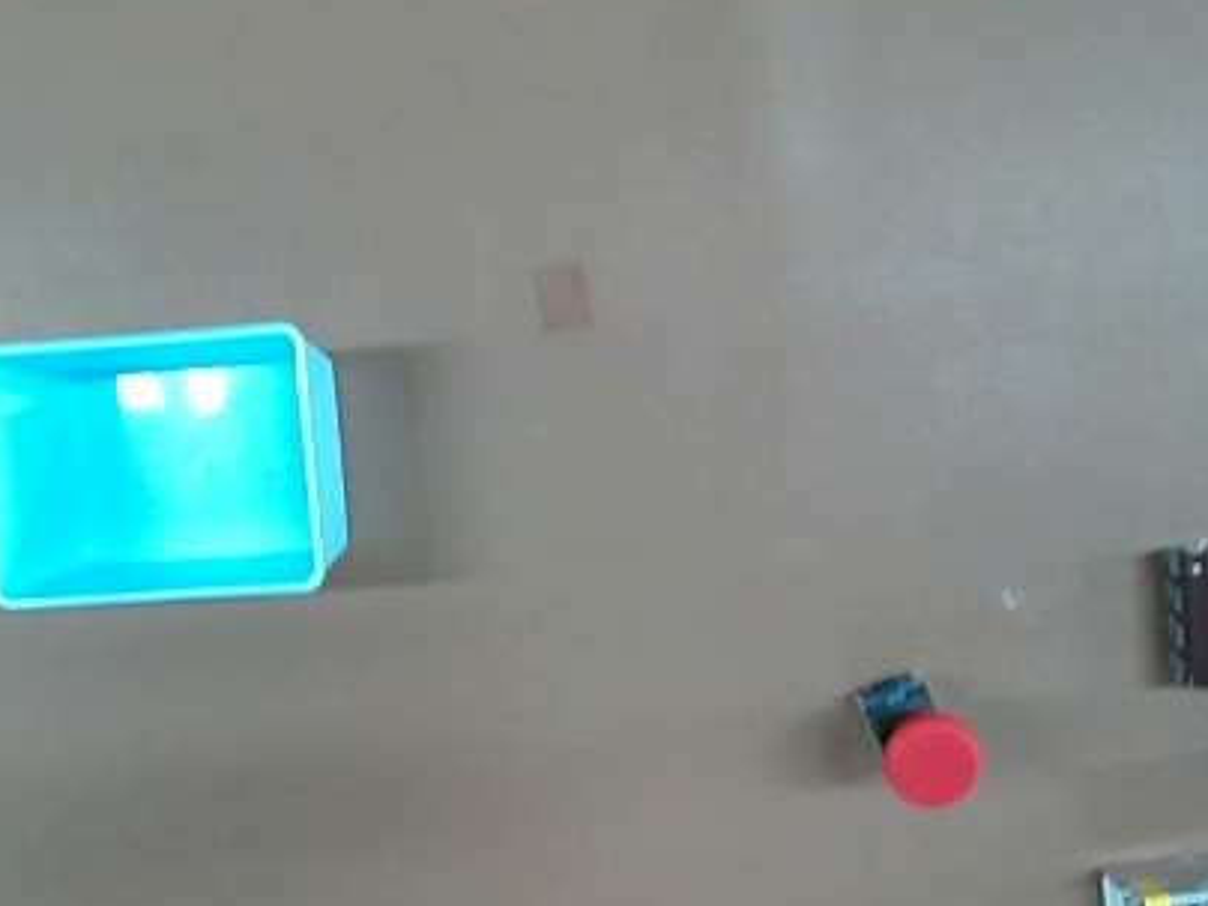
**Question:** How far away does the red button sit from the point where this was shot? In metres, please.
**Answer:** 0.463 m.

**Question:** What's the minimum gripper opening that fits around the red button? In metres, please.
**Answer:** 0.038 m.

